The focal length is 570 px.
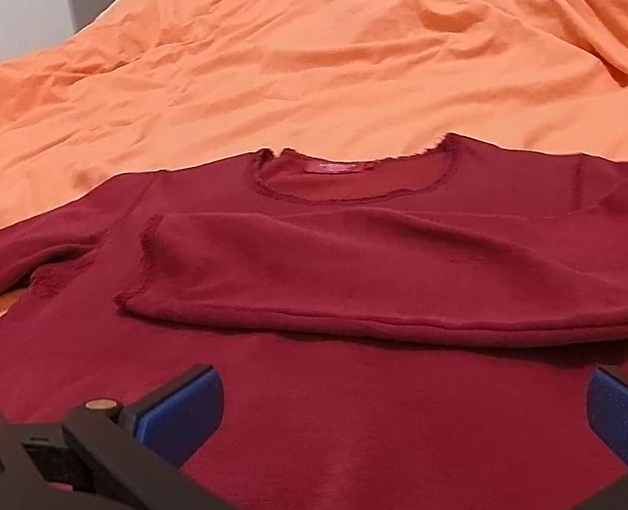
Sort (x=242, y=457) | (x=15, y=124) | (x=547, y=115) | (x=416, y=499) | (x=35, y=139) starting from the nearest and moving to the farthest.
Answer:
(x=416, y=499), (x=242, y=457), (x=547, y=115), (x=35, y=139), (x=15, y=124)

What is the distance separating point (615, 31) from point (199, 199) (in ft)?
1.81

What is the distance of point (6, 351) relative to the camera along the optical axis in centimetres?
32.6

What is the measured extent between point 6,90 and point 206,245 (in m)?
0.82

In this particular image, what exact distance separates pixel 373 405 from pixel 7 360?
23.3cm

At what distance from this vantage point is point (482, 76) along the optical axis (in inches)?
24.65

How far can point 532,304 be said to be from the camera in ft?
0.85

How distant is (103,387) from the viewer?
0.28 m

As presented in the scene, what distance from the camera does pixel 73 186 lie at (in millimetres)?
573

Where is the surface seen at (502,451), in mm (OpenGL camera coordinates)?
(67, -73, -191)

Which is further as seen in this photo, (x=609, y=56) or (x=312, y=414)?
(x=609, y=56)

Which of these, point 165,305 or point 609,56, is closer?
point 165,305

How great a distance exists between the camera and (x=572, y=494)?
0.17m

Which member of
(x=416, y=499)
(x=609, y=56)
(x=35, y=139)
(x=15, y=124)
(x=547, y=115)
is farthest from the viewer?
(x=15, y=124)

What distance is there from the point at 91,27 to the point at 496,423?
1271mm

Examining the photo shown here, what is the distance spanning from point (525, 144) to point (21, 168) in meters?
0.60

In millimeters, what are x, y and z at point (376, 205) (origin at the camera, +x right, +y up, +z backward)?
(43, 34, -391)

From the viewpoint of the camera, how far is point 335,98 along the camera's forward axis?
2.105 ft

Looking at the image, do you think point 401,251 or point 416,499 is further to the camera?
point 401,251

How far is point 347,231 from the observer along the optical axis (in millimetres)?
360

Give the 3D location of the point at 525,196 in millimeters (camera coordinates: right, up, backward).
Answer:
(144, 40, -372)

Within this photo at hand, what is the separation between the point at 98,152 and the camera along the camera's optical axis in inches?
26.58

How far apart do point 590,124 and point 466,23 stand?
32.2 cm
